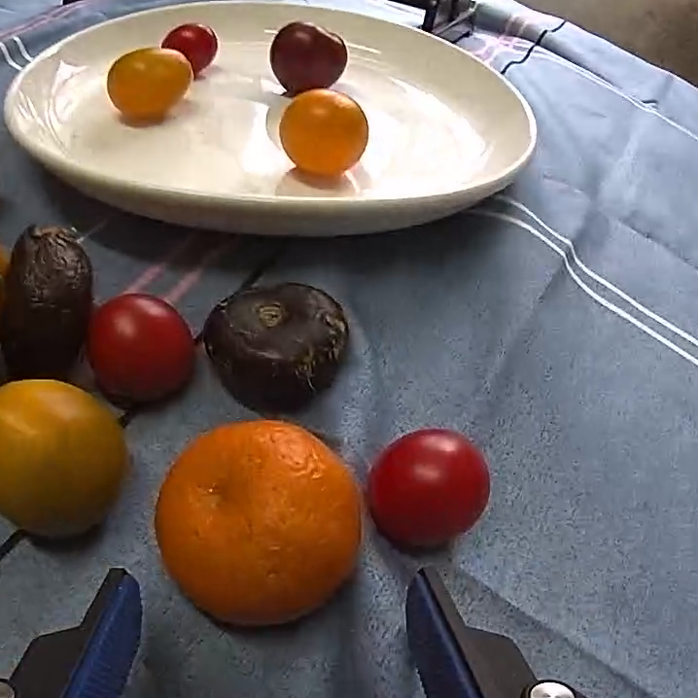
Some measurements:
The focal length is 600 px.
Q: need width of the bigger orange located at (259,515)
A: About 0.044 meters.
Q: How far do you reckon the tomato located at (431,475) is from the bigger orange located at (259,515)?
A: About 0.045 meters.
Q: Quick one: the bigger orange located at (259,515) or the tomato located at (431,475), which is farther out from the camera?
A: The tomato.
